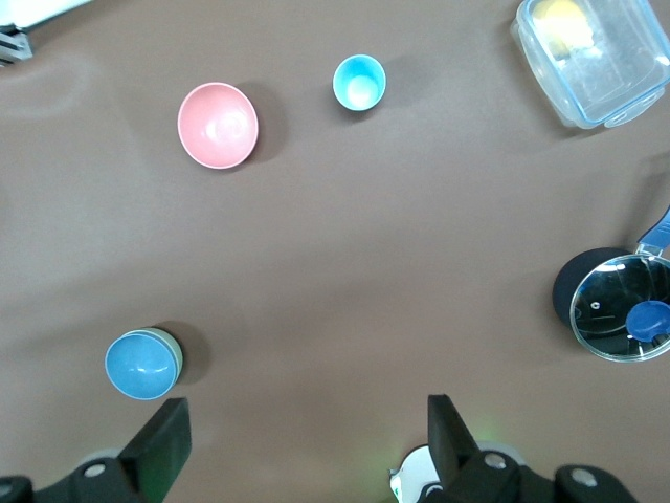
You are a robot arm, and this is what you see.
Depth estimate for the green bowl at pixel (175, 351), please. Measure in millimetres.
about 766 millimetres
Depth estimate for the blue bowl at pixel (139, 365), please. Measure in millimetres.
about 786 millimetres
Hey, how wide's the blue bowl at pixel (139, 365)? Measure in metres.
about 0.144 metres
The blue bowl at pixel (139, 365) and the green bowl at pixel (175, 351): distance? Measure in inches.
about 3.4 inches
